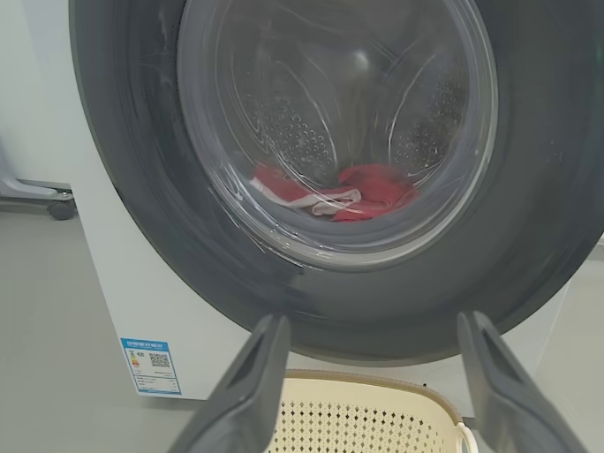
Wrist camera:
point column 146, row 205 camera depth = 0.488 metres.
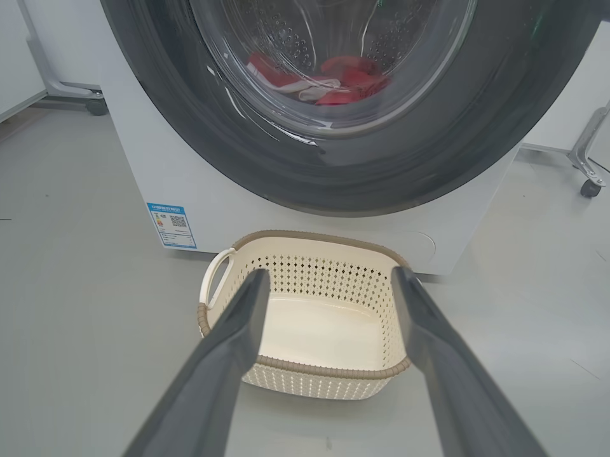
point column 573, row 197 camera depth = 0.947 metres.
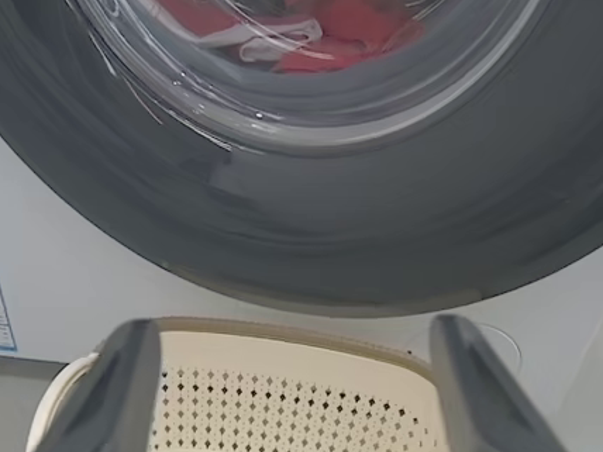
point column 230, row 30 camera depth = 0.505 metres.
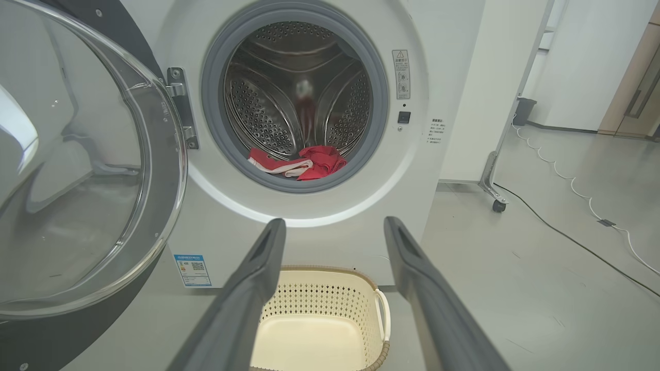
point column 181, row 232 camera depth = 0.542 metres.
